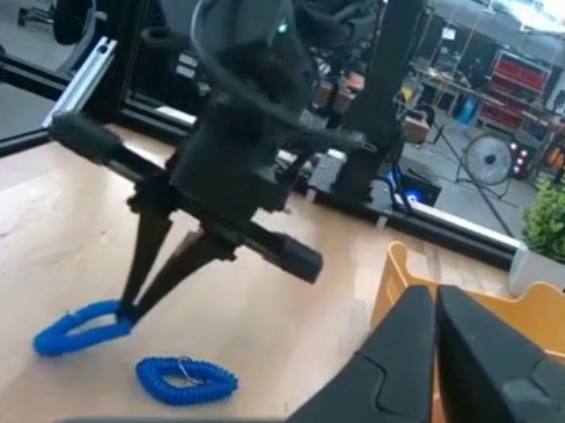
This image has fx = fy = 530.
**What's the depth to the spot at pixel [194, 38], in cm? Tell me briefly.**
Relative to the camera, the spot at pixel [194, 38] sits at a depth of 28.6 centimetres.

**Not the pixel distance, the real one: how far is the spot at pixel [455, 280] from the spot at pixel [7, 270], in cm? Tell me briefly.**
The spot at pixel [455, 280] and the spot at pixel [7, 270] are 50.0 centimetres apart.

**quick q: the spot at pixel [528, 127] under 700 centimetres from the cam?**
yep

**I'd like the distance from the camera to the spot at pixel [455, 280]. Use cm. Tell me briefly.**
The z-distance from the camera to the spot at pixel [455, 280] is 67.8 centimetres.

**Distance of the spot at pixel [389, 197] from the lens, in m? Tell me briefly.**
In camera coordinates, the spot at pixel [389, 197] has a depth of 0.823 metres.

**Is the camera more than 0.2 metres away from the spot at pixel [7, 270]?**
yep

